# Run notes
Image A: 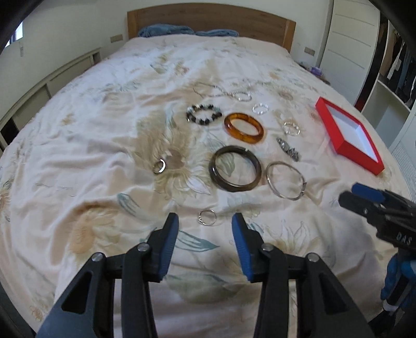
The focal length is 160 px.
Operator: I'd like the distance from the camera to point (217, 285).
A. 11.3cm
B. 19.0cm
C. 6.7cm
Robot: A. 11.3cm
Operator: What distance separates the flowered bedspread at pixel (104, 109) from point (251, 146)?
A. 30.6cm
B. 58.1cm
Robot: A. 30.6cm
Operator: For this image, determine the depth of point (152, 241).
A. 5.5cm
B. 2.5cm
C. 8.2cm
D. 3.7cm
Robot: C. 8.2cm
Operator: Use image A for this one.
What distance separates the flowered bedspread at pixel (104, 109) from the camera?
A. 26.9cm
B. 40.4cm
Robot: A. 26.9cm
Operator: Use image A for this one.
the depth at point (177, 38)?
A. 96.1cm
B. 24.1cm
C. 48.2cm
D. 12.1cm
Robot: A. 96.1cm
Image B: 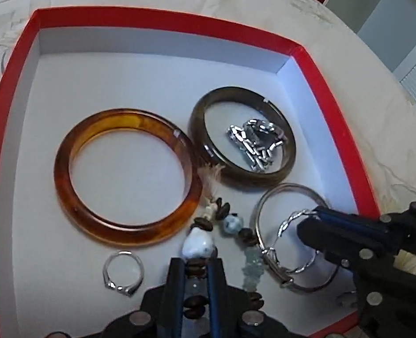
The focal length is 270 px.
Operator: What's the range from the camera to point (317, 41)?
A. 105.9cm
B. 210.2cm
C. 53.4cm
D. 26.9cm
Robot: D. 26.9cm
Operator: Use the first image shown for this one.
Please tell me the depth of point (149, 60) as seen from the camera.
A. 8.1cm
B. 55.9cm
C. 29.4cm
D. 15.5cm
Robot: B. 55.9cm
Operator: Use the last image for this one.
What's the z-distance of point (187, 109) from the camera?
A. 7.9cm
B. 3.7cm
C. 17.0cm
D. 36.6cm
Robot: C. 17.0cm
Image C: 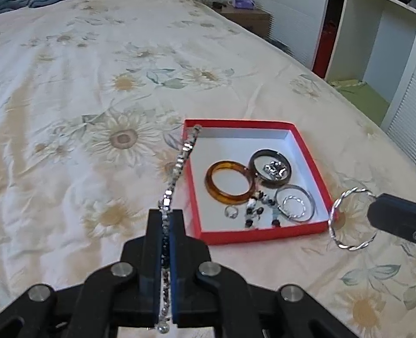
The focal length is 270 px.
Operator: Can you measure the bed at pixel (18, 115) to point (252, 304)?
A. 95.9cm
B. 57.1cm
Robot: B. 57.1cm
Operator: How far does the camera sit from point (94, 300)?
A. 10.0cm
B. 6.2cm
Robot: B. 6.2cm
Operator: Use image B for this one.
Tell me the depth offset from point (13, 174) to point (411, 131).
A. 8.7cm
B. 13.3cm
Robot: B. 13.3cm
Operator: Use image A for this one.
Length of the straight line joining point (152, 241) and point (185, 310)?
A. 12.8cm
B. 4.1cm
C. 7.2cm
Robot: C. 7.2cm
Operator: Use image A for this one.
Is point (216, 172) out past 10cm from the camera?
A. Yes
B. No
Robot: A. Yes
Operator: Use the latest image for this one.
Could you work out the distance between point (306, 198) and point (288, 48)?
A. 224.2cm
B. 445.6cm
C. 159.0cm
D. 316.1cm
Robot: C. 159.0cm
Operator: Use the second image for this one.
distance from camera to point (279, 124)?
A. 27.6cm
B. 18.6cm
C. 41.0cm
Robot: B. 18.6cm
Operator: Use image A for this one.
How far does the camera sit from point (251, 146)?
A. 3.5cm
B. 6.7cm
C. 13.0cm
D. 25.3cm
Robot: D. 25.3cm
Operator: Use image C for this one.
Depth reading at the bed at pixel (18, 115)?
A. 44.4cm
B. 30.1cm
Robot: A. 44.4cm
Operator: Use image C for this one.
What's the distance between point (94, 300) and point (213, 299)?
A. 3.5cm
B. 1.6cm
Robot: A. 3.5cm
